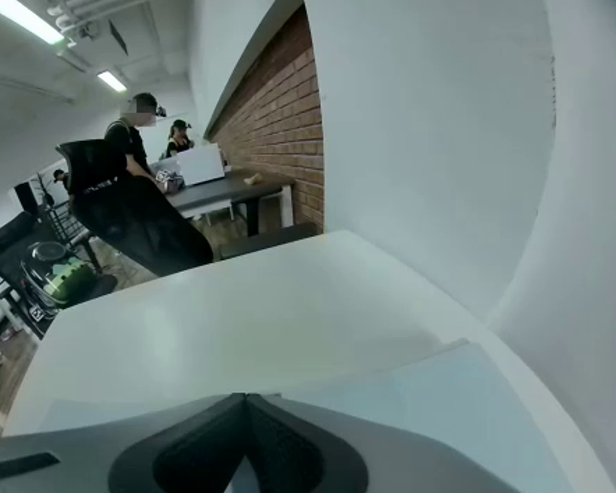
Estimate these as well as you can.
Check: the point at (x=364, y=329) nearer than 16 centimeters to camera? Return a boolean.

false

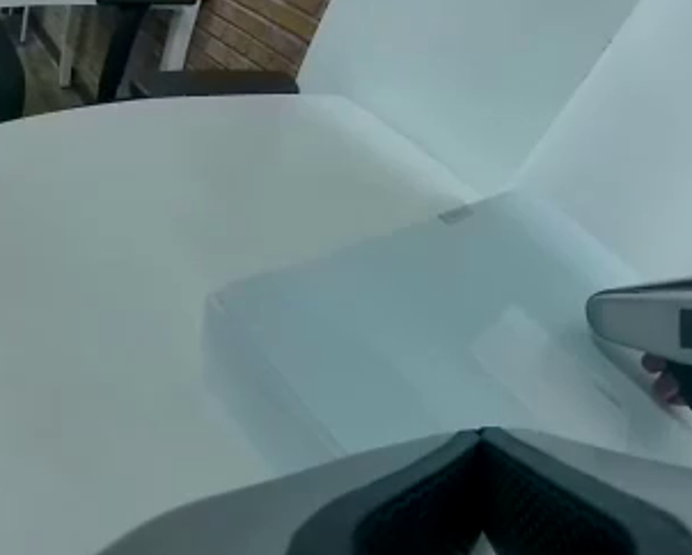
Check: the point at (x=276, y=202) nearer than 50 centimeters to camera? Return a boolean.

true

